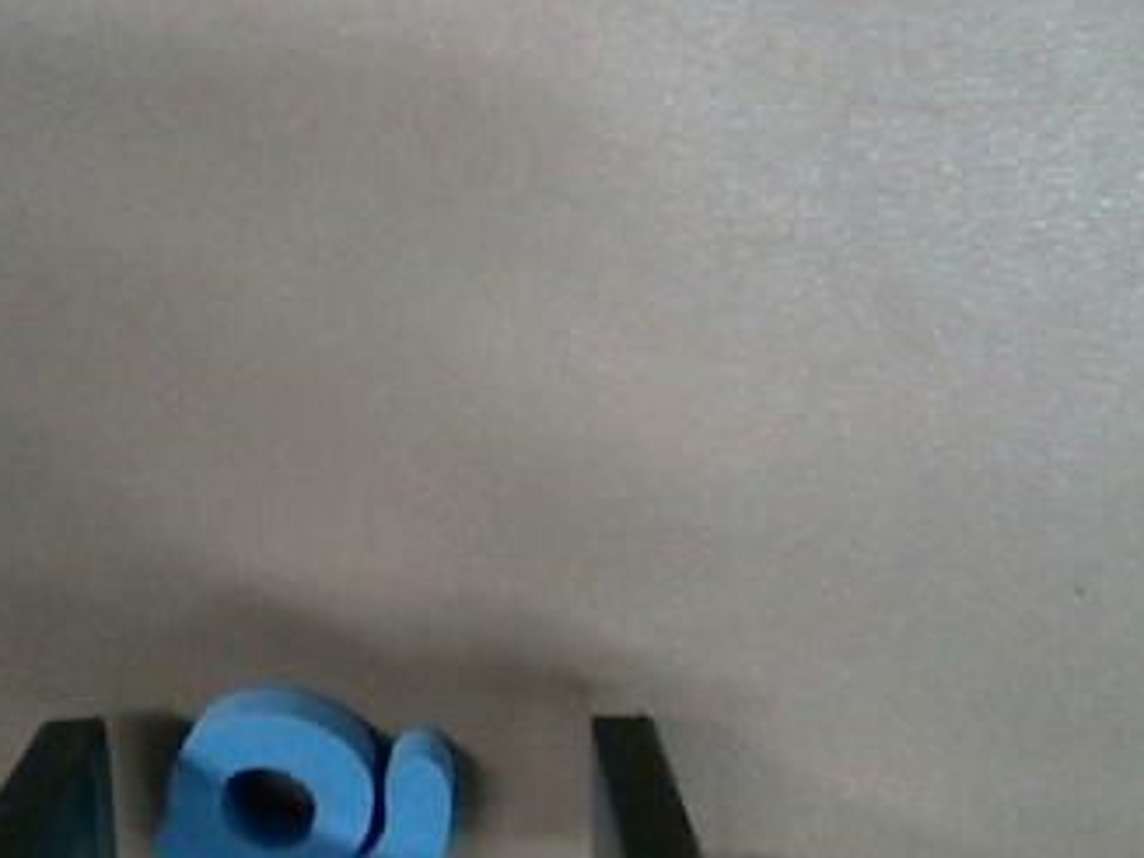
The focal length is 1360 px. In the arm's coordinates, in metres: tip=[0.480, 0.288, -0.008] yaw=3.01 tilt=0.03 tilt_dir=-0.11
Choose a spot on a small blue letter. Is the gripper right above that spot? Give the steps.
Small blue letter: pixel (306, 810)
Spot straight below the gripper: (349, 771)
Error right in the picture ≈ -0.005 m
Error up in the picture ≈ -0.003 m
Picture right, in the arm's axes = (cos(yaw), sin(yaw)) = (cos(3.01), sin(3.01)) = (-0.991, 0.131)
Picture up, in the arm's axes = (-sin(yaw), cos(yaw)) = (-0.131, -0.991)
Move = error right × picture right + error up × picture up = -0.005 × (-0.991, 0.131) + (-0.003) × (-0.131, -0.991) = (0.005, 0.002) m
New position = tip + move = (0.480, 0.288) + (0.005, 0.002) = (0.485, 0.290) m
Length of the move = √(0.005² + 0.002²) = 0.005 m
Lined up (within 0.02 m)? 0.005 < 0.02, so yes
